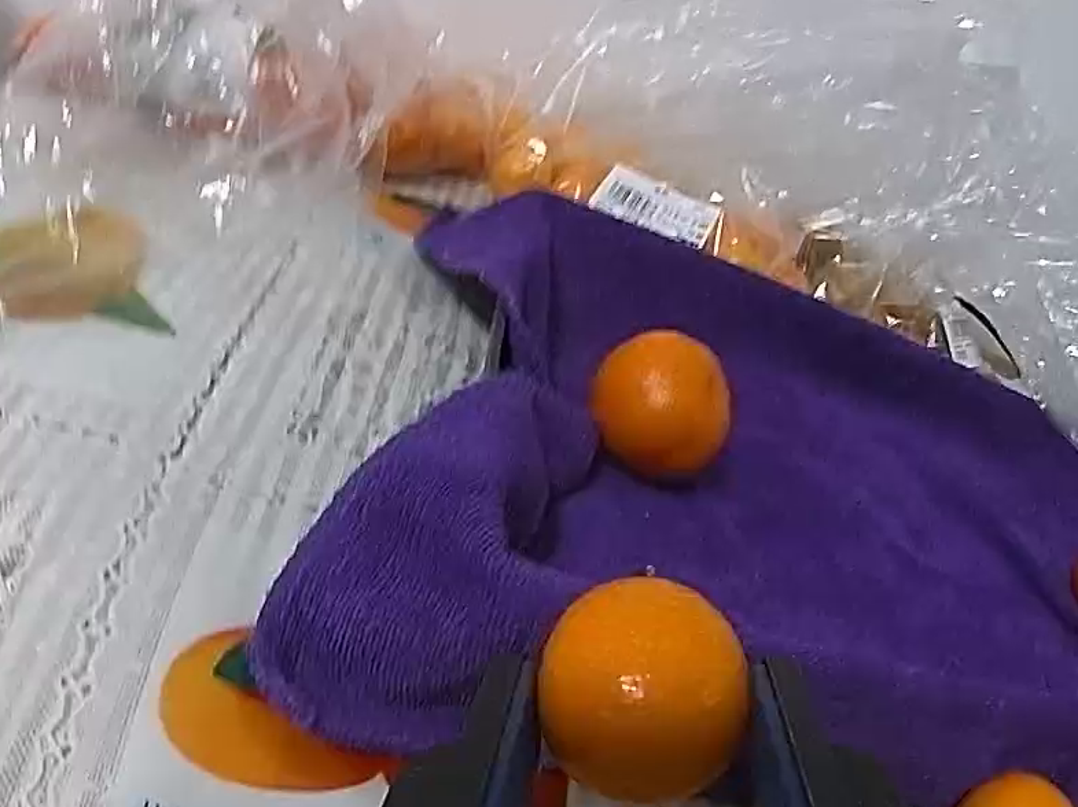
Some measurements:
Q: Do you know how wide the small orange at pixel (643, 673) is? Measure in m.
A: Something like 0.029m.
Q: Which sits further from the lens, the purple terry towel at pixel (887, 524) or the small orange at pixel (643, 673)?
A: The purple terry towel, I'd say.
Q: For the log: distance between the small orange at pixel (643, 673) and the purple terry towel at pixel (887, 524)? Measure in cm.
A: Approximately 20.6cm.
